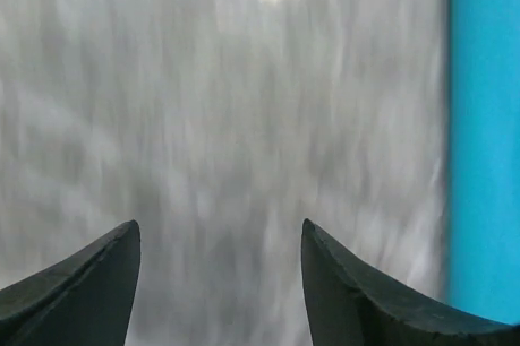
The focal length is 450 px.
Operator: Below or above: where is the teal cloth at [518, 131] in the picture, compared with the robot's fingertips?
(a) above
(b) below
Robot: (a) above
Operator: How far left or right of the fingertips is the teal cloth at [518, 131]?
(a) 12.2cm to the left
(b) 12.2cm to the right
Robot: (b) 12.2cm to the right
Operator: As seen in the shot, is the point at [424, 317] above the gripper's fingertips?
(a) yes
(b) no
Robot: (b) no
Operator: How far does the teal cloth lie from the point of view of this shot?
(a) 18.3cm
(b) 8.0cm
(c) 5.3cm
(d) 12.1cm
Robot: (a) 18.3cm
